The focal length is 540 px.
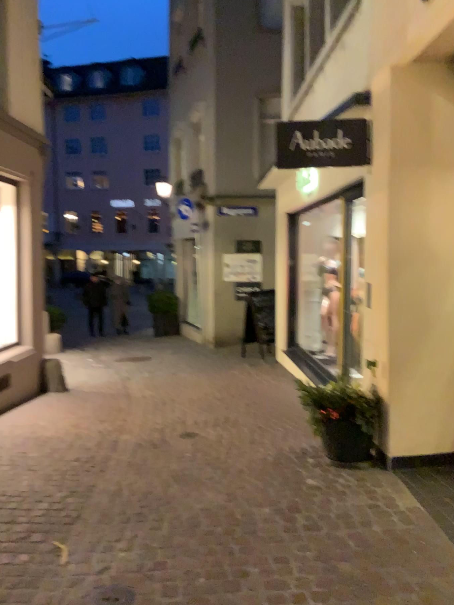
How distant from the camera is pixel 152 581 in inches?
98.4

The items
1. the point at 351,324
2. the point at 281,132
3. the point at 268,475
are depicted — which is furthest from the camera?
the point at 351,324

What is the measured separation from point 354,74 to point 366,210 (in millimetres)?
1203

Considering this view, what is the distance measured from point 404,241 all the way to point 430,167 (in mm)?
546

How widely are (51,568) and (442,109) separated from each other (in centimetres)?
374

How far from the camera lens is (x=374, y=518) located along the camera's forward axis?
3093 mm

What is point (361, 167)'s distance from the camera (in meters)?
4.47

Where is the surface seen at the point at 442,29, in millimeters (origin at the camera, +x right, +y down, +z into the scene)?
(1182, -1501, 2927)

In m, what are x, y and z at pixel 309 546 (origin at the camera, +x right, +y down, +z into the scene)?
(0.42, 1.25, 2.79)

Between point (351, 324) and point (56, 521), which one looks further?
point (351, 324)

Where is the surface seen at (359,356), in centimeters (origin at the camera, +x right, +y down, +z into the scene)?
(112, 46, 457)

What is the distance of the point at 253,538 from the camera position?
2887mm

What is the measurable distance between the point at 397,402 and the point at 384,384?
0.16 m

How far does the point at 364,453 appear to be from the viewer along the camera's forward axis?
4044 mm

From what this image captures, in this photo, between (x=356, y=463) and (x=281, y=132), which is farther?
(x=281, y=132)

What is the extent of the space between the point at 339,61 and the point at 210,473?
3.61 m

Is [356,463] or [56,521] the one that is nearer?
[56,521]

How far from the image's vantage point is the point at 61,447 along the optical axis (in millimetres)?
4510

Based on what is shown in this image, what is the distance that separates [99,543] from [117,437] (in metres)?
1.95

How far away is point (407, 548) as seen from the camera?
275 centimetres

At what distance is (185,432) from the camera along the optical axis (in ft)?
16.2

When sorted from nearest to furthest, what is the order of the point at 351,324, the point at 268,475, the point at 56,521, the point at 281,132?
the point at 56,521
the point at 268,475
the point at 281,132
the point at 351,324

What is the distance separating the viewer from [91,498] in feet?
11.5
